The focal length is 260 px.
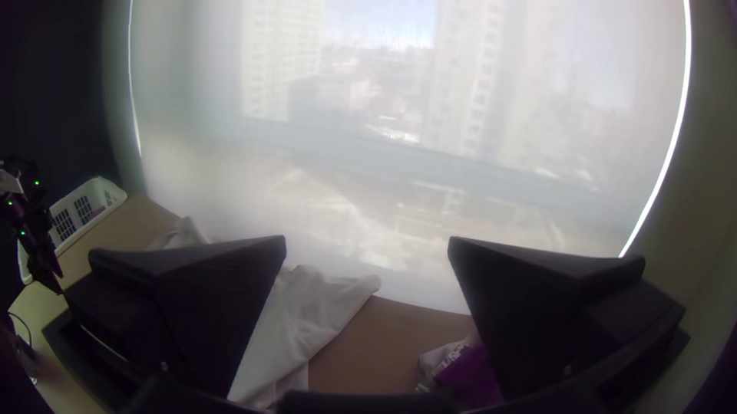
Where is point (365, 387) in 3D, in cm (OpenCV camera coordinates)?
(-0.7, 31.7, 30.0)

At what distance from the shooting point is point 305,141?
62.1cm

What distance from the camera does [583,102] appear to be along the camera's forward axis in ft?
1.272

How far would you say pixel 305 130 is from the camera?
0.610 metres

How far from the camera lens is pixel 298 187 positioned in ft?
2.241

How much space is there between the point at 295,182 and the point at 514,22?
2.081 ft

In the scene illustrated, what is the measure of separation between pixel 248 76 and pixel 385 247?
0.574 m

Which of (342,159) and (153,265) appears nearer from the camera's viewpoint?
(153,265)

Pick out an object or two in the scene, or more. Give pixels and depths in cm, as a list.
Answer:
- shirt [299, 330]: 38.0 cm

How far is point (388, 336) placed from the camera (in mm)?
389

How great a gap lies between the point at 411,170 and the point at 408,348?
0.363 meters

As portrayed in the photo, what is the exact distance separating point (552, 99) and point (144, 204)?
3.597ft

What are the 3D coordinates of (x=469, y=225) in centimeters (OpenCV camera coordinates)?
(23.4, 11.8, 58.1)

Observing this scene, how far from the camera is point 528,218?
1.727ft

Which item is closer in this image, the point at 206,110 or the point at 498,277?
the point at 498,277

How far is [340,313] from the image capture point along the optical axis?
0.424 meters

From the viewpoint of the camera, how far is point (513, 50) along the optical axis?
0.402 m

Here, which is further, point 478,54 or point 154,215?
point 154,215
